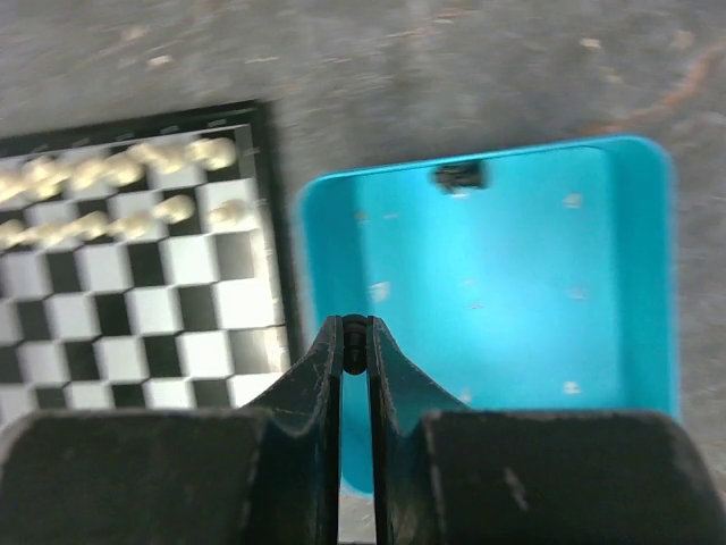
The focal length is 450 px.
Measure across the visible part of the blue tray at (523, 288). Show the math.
Real size ~ 18.1 cm
Opposite edges: (313, 284), (671, 274)
Size in the image = sqrt((671 - 313)**2 + (284 - 274)**2) = 358 px
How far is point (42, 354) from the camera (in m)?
0.32
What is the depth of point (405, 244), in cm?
28.2
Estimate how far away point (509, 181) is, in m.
0.27
